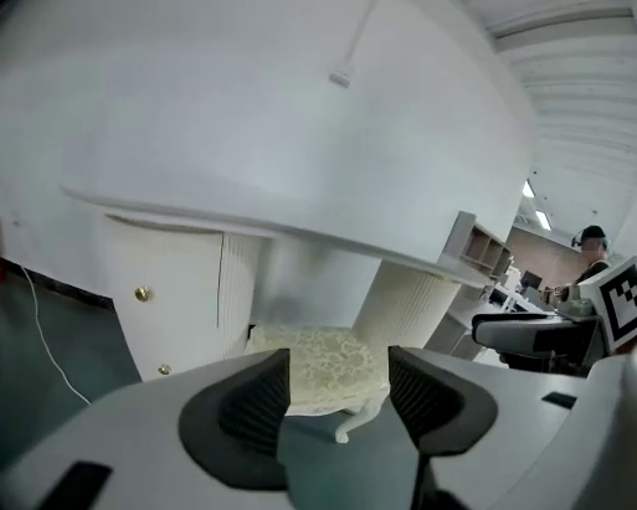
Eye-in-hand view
- is the spot at 384,127 nearer to camera compared to the spot at 203,120
Reply YES or NO.
- NO
- is the spot at 325,323 nearer to camera compared to the spot at 280,148
Reply YES or NO.
- NO
- What's the range from the camera to the spot at 224,164? Measure in centimetres.
- Roughly 66.0 centimeters
- What's the camera depth reading for the spot at 278,150? Measure in centimetres.
- Roughly 68.7 centimeters
- Checking: how far is the spot at 266,149 from my camera right now? Measure in centimetres.
- Roughly 67.5 centimeters
- what's the real distance the spot at 224,164 to the spot at 203,120
Measure in centimetres.
- Roughly 19.4 centimeters
